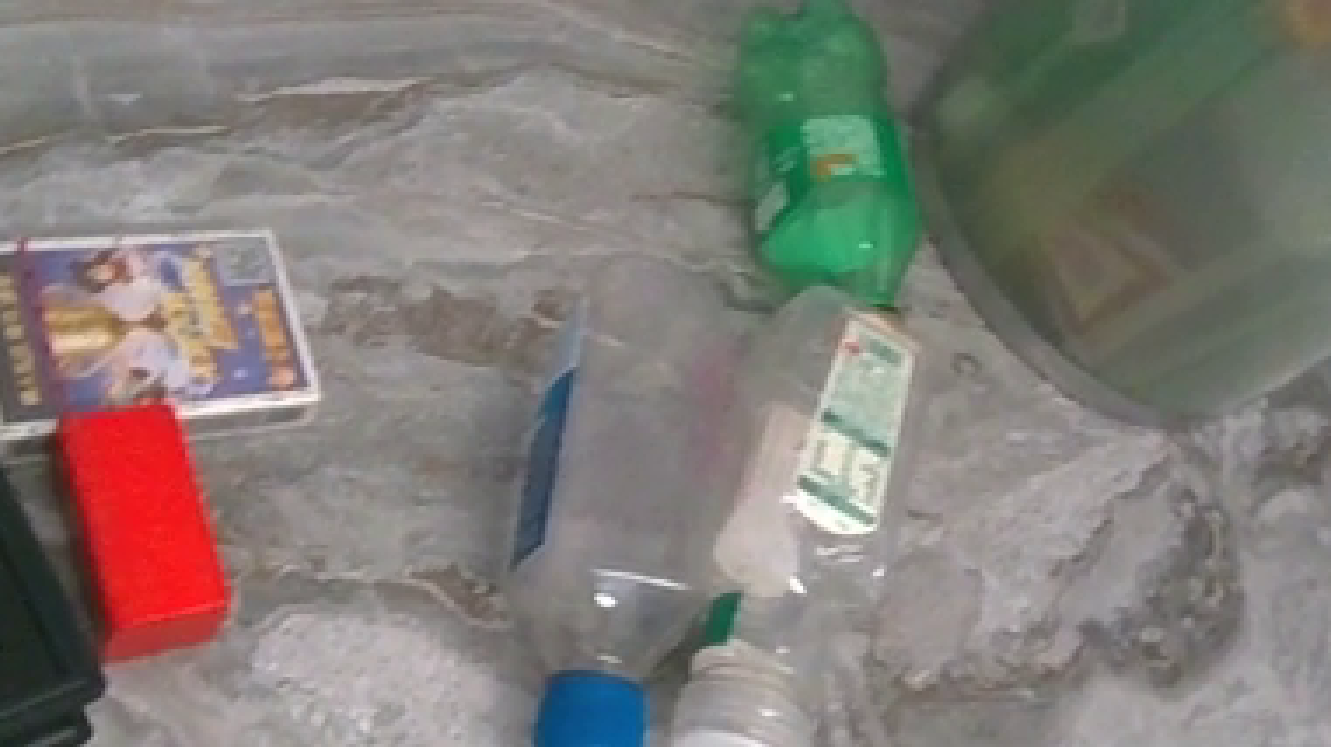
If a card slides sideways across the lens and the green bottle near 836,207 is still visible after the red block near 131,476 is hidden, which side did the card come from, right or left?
left

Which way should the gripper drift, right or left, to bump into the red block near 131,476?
left

